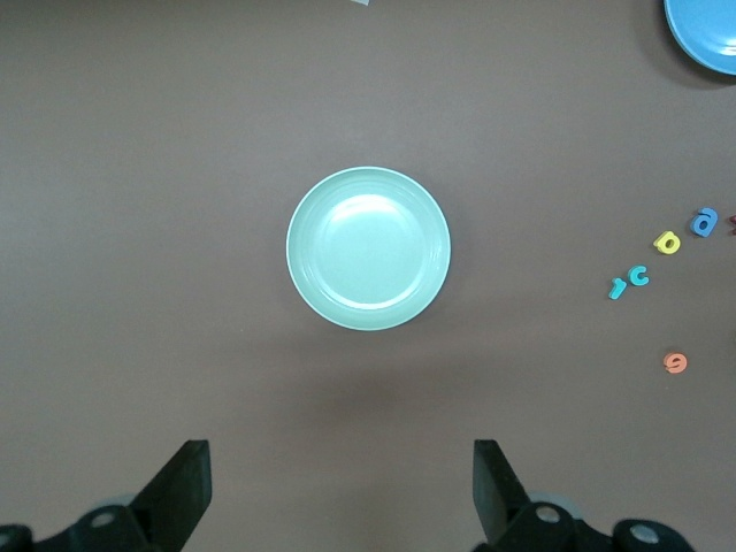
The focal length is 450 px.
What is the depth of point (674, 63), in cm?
52.9
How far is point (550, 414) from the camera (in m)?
0.58
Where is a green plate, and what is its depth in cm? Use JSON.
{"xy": [368, 248], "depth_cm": 55.7}
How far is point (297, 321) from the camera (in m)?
0.57
